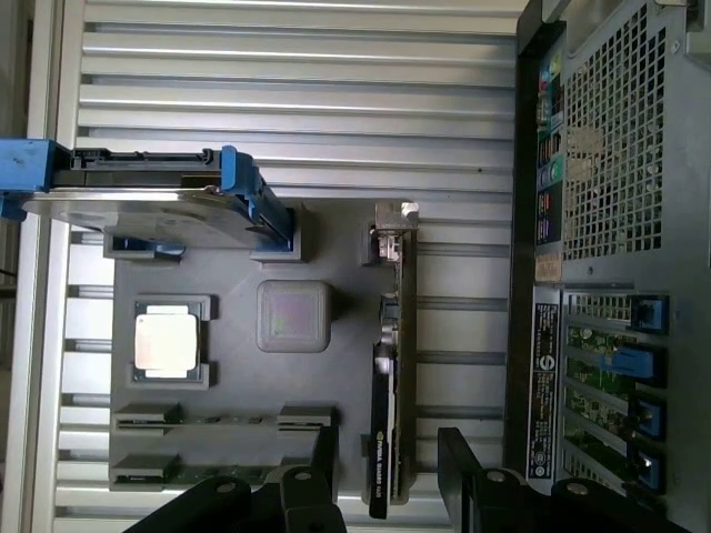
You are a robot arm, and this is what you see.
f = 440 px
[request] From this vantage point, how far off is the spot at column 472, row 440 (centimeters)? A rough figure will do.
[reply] Roughly 31 cm from the viewpoint.
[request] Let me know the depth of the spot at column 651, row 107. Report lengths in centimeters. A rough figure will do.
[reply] 18 cm, roughly.
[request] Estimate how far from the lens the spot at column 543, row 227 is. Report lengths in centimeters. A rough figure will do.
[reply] 29 cm from the camera.
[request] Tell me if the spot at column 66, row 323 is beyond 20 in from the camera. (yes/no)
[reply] no
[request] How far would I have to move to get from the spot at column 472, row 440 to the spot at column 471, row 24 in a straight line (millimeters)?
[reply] It comes to 302 mm.
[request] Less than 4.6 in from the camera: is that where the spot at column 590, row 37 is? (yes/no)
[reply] no
